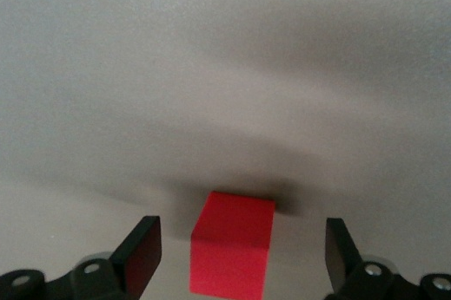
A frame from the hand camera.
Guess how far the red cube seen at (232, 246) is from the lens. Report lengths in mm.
About 137 millimeters from the camera.
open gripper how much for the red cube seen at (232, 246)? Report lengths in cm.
That'd be about 3.3 centimeters.
